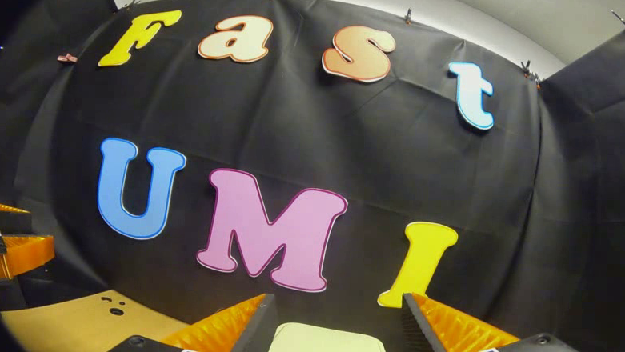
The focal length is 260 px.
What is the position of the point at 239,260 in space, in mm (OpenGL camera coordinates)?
(-190, -240, -604)

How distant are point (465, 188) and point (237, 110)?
0.66 m

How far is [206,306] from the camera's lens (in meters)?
0.62

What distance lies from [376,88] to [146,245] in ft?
2.67

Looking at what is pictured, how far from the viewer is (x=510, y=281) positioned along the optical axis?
0.55m

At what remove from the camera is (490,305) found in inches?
22.31

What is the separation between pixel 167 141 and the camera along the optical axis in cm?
60.3

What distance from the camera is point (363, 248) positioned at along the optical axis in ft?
1.97

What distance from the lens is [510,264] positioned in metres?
0.57

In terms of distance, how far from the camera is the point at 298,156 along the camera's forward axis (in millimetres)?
618

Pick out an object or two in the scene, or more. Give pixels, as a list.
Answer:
- wooden table [67,329]

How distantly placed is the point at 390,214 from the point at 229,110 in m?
0.51

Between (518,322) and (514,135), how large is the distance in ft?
2.39

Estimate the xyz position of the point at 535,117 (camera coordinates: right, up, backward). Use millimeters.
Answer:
(821, 272, -660)

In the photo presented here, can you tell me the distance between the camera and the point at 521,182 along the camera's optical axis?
615mm
